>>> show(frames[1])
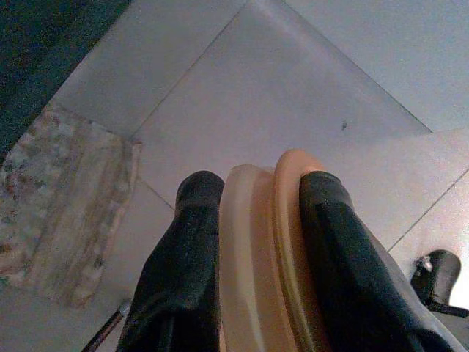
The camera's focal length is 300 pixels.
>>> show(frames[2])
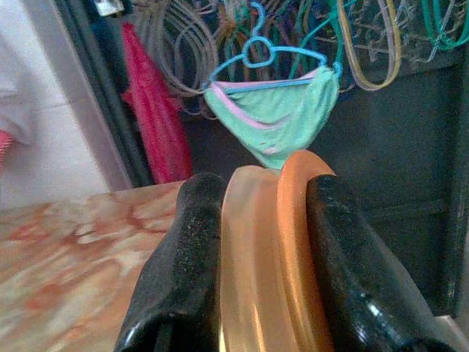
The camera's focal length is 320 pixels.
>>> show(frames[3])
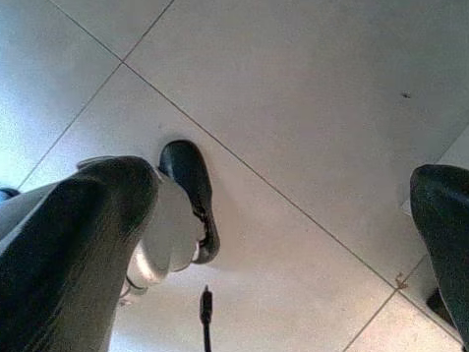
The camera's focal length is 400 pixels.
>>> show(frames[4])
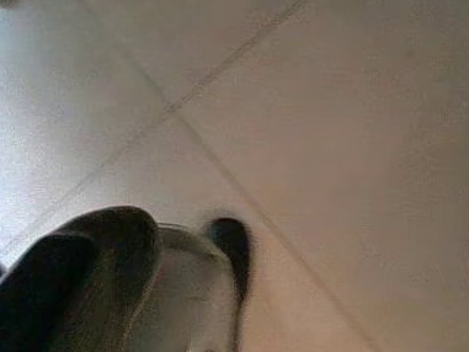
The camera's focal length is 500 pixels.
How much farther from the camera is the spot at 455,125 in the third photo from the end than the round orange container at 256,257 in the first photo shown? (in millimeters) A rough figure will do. 639 millimetres
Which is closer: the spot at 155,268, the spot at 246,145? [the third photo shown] the spot at 155,268
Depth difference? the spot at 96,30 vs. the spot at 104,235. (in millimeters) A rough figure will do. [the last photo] approximately 549 millimetres
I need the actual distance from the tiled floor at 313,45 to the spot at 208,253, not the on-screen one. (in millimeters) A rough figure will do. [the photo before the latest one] approximately 356 millimetres
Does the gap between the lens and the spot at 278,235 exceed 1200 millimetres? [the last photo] no
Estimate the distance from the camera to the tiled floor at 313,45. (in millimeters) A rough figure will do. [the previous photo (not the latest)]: approximately 592 millimetres
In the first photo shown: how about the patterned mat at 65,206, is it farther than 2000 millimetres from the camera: no
